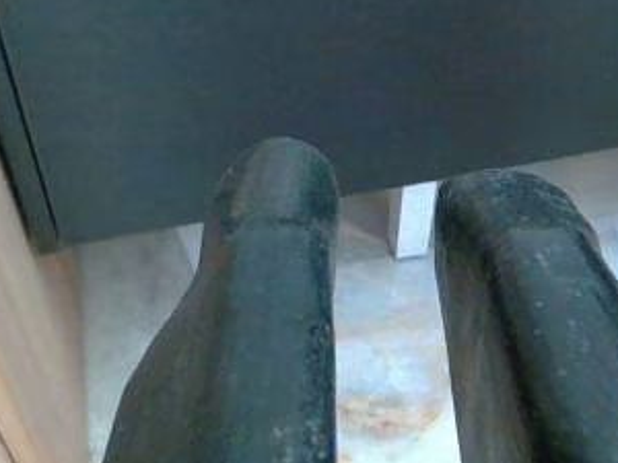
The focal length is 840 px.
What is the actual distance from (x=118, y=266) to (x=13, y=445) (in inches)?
15.89

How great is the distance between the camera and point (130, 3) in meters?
0.52

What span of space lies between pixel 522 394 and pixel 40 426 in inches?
22.10

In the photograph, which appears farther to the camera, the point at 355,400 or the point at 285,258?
the point at 355,400

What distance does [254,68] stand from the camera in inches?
22.72

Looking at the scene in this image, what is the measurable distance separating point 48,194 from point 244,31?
0.19m

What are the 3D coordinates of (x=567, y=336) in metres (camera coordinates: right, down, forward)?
(0.020, 0.008, 0.065)

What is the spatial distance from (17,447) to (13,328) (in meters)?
0.07

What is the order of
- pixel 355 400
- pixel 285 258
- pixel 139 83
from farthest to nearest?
pixel 355 400, pixel 139 83, pixel 285 258

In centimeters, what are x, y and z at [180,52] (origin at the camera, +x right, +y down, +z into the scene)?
(-8.6, -12.0, 55.2)

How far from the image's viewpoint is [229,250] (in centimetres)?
8.2

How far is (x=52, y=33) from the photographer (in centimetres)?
51.9

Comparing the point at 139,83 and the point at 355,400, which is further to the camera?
the point at 355,400

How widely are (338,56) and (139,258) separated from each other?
0.44 m

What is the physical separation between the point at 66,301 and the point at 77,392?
0.08 metres

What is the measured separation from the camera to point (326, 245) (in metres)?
0.09

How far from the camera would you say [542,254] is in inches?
2.90

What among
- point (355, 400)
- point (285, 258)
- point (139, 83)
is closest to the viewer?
point (285, 258)

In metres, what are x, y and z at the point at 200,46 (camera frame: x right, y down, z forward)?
(-0.072, -0.124, 0.553)

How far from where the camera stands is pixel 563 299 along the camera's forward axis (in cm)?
6.9

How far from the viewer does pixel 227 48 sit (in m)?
0.56

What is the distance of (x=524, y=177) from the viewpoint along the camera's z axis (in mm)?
91
